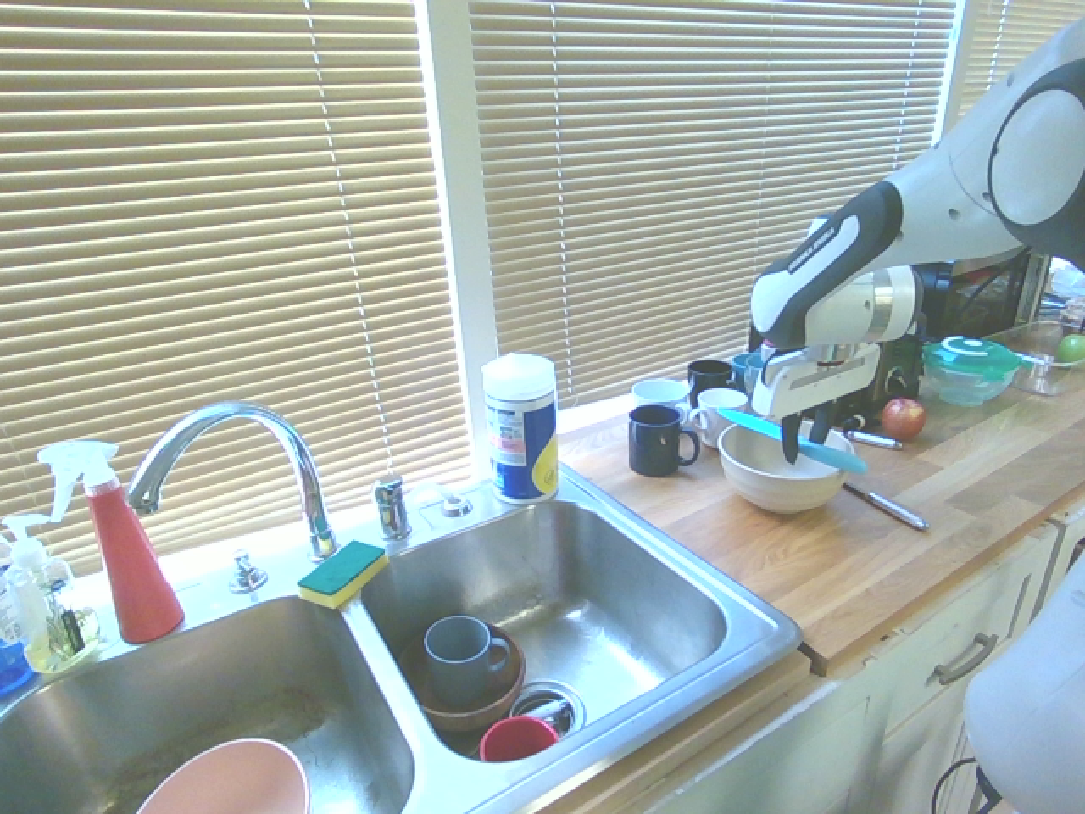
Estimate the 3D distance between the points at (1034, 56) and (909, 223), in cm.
13.8
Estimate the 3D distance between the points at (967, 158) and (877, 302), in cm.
23.8
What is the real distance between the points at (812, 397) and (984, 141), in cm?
45.8
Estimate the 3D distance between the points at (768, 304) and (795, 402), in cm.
20.6
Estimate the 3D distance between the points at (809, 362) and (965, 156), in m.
0.390
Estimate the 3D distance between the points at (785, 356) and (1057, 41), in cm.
46.1
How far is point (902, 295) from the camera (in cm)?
71.3
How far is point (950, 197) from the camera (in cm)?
51.7
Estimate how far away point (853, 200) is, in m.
0.592
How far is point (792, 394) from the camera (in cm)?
87.0
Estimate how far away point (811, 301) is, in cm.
67.4
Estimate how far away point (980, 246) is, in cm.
53.5
